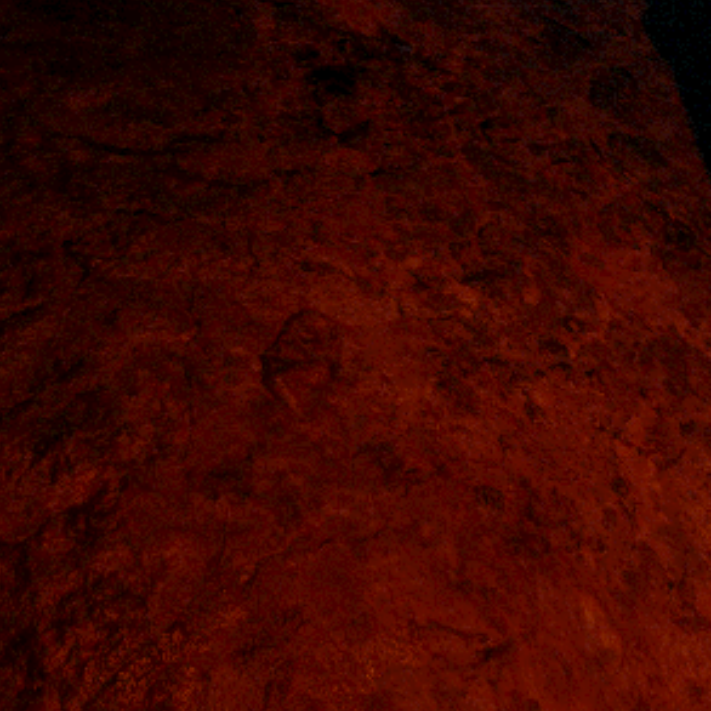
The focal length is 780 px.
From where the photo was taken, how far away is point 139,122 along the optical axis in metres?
1.59

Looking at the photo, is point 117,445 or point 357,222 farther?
point 357,222

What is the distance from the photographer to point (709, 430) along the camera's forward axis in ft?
5.80

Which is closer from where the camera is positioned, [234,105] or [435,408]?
[435,408]

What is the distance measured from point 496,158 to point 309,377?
0.95m

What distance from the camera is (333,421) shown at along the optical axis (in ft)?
4.44

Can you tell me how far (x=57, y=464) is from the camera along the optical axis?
115cm

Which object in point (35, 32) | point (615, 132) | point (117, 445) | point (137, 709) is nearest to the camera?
point (137, 709)

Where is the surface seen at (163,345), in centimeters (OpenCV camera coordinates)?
(-31, -2, 130)

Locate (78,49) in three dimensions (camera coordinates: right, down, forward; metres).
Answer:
(-0.60, -0.67, 1.63)

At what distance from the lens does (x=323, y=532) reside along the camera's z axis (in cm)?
123

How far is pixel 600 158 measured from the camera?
2221 mm

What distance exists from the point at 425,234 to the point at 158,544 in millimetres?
916

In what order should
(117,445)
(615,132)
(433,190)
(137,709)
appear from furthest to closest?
1. (615,132)
2. (433,190)
3. (117,445)
4. (137,709)

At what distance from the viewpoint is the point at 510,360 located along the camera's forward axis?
1629 millimetres

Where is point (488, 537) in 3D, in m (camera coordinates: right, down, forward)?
(0.23, 0.30, 1.39)

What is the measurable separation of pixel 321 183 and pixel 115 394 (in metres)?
0.72

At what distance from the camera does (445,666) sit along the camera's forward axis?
1.20m

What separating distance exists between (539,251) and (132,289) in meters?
1.00

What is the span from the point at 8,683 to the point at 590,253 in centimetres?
152

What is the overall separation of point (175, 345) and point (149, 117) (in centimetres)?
59

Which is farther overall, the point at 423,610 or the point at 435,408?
the point at 435,408

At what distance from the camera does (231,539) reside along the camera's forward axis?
1.16 m
